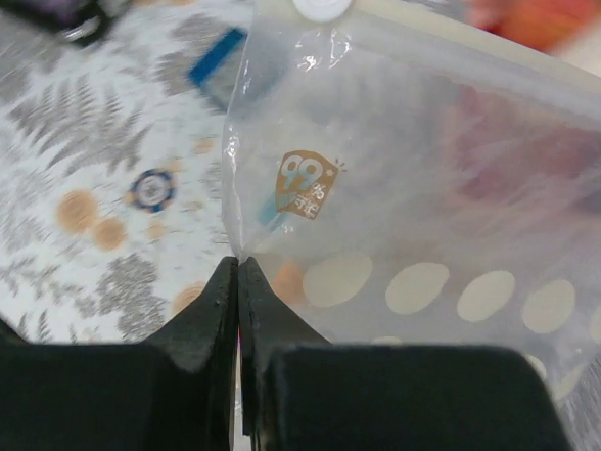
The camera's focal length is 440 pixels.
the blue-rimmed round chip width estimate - 41 millimetres
